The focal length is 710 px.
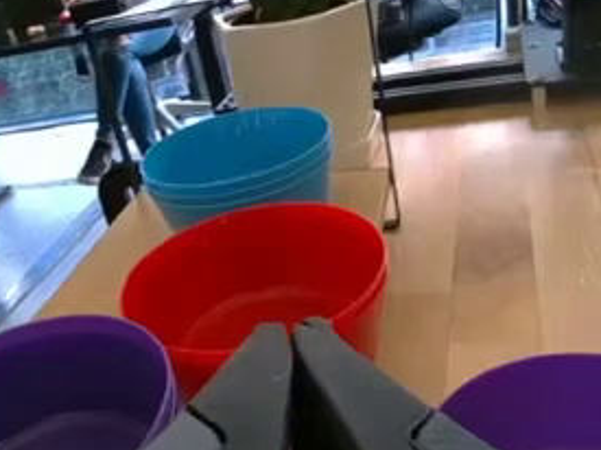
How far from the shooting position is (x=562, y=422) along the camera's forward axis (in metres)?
0.316

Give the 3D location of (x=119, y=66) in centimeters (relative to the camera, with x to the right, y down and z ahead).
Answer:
(-75.5, -65.6, 286.5)

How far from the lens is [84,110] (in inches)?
147.35

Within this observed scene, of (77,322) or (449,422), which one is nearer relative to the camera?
(449,422)

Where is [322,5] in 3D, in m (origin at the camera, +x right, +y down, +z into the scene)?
(0.017, -0.186, 0.603)

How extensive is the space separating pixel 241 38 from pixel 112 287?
23.0 cm

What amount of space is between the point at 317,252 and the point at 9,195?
3.175 meters

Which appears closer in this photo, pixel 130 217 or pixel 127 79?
pixel 130 217

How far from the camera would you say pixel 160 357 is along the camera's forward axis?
26.4 cm

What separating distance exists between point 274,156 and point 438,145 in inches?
9.07

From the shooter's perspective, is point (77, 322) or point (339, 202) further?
point (339, 202)

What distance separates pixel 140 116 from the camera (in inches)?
117.25

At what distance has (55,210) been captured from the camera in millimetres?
2934

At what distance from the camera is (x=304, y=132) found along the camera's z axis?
0.461 meters

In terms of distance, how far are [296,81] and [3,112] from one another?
3.643 meters

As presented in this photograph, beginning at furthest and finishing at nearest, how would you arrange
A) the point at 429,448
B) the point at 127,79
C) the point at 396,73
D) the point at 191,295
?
the point at 127,79 > the point at 396,73 > the point at 191,295 > the point at 429,448

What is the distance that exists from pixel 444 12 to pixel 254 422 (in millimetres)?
3110

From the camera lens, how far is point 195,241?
36.4 cm

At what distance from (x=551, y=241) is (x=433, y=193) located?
0.114 m

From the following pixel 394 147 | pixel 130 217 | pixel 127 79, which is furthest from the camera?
pixel 127 79

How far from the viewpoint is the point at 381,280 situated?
292 millimetres

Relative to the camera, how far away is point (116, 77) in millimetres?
2888

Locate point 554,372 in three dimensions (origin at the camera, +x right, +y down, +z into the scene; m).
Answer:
(0.105, 0.062, 0.310)
